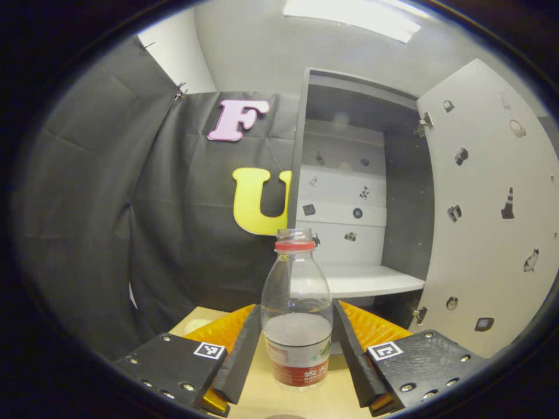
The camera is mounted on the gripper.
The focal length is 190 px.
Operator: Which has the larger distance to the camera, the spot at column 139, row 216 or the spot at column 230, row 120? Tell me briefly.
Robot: Probably the spot at column 230, row 120.
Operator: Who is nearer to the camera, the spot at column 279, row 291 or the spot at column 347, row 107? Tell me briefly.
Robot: the spot at column 279, row 291
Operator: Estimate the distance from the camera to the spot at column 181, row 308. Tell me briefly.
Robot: It's about 704 mm away.
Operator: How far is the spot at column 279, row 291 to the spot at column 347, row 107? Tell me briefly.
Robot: I'd say 636 mm.
